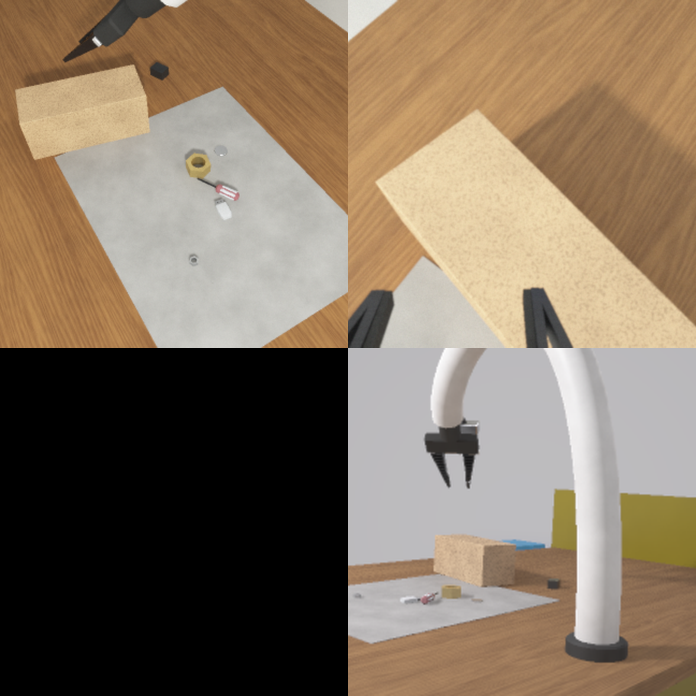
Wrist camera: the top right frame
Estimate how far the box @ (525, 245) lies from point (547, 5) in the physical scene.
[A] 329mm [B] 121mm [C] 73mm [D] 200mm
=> [A] 329mm
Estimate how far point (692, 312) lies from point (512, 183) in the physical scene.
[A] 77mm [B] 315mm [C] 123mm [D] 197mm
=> [D] 197mm
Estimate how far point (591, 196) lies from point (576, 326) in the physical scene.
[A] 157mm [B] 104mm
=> [A] 157mm
